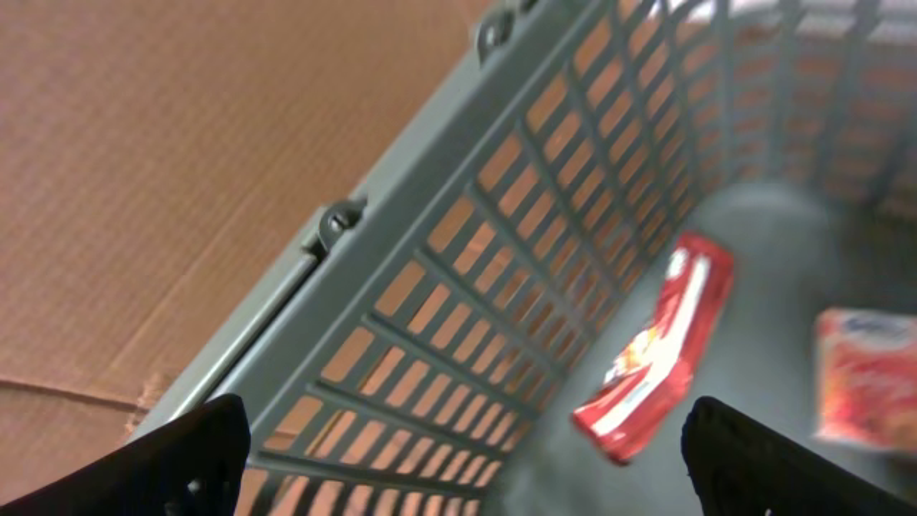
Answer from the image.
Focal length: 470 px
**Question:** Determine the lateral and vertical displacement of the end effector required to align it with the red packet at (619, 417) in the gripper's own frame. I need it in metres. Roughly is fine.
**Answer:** You'd move 0.11 m to the right and 0.16 m down.

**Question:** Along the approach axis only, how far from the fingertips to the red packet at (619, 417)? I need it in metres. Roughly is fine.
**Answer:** Around 0.16 m to go.

